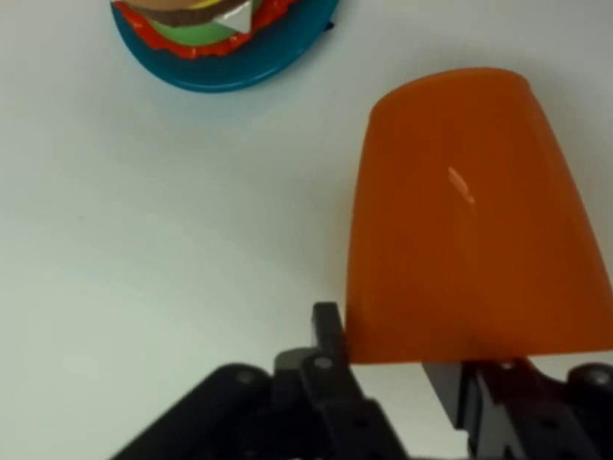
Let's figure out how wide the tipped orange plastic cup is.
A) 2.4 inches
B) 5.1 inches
A)
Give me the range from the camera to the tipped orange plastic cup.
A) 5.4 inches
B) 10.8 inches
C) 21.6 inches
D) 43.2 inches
A)
